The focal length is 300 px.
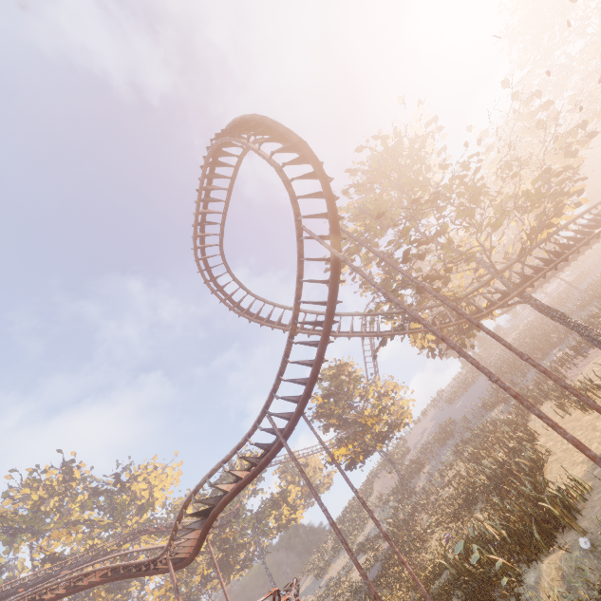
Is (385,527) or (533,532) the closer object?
(533,532)

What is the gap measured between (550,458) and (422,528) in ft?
39.5

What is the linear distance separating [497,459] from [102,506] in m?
62.7

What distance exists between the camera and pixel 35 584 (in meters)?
33.8

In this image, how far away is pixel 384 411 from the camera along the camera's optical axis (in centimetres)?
2972

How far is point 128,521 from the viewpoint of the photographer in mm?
49842

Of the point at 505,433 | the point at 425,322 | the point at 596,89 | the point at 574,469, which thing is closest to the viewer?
the point at 425,322

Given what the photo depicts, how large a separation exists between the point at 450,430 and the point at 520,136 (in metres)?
34.4

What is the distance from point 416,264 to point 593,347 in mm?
48883

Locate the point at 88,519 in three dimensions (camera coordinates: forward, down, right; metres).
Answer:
(43.75, 31.35, -30.29)

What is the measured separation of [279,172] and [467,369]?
64.1 metres

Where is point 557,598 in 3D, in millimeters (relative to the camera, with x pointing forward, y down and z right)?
(7827, 7683, 6643)

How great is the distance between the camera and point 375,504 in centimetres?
4312

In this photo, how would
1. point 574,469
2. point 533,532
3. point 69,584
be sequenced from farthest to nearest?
1. point 69,584
2. point 574,469
3. point 533,532

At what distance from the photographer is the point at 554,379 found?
7757mm

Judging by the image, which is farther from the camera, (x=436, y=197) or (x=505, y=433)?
(x=505, y=433)

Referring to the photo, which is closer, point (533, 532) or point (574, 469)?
point (533, 532)

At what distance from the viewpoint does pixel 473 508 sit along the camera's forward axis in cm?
1976

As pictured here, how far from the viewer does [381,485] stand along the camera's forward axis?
49549 mm

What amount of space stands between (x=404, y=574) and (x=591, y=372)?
17748 millimetres

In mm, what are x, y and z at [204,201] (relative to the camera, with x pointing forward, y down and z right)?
(19983, -6515, -6293)

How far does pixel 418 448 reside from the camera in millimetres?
48251

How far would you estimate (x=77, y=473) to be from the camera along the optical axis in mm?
53634
